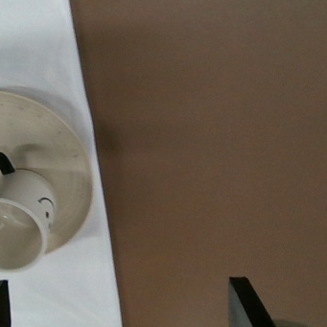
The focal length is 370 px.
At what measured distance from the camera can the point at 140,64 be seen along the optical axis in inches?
16.73

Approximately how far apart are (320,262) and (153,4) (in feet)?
1.351

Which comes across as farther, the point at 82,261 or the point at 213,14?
the point at 82,261

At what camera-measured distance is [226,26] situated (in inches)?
16.21

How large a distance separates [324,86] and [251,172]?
13.3 centimetres

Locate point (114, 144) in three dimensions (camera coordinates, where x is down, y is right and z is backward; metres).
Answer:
(-0.024, -0.061, -0.460)

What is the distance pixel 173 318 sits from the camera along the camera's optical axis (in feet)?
1.856

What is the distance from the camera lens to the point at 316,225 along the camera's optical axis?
0.511m

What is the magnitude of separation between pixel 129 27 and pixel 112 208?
231mm

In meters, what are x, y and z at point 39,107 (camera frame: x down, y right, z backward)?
(-0.066, -0.147, -0.428)

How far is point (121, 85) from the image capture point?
1.422 feet

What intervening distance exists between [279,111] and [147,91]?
6.33 inches

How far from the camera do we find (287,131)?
460 millimetres

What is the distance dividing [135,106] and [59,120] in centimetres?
9.3

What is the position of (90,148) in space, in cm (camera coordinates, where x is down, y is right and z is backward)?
(-1.9, -9.0, -45.5)

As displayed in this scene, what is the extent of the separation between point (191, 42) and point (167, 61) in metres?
0.034

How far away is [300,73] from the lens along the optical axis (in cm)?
43.4

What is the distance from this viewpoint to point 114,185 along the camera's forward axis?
0.481 m

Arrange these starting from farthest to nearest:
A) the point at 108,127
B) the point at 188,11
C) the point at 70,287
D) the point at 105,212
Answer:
the point at 70,287
the point at 105,212
the point at 108,127
the point at 188,11

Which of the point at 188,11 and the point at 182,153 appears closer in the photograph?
the point at 188,11

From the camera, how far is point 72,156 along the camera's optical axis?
0.451 metres

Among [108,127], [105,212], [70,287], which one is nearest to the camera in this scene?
[108,127]

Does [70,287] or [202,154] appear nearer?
[202,154]
